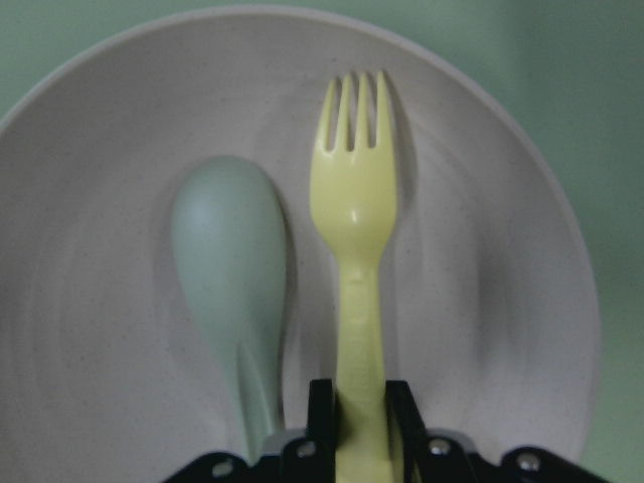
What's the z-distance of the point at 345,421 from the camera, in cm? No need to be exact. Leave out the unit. 14
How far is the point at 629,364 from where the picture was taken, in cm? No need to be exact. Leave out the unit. 16
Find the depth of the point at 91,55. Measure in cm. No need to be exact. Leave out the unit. 13
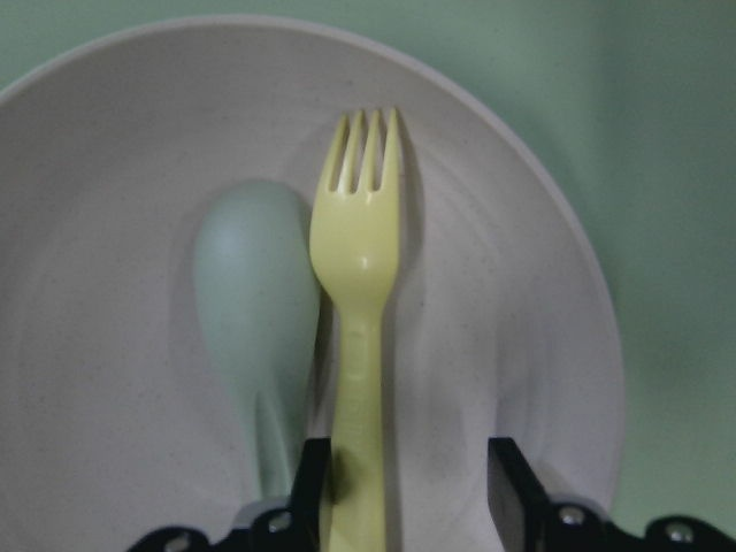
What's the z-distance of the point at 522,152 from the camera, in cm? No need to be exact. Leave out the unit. 13
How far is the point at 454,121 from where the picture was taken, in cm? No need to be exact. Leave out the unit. 14
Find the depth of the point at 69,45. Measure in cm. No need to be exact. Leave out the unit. 16
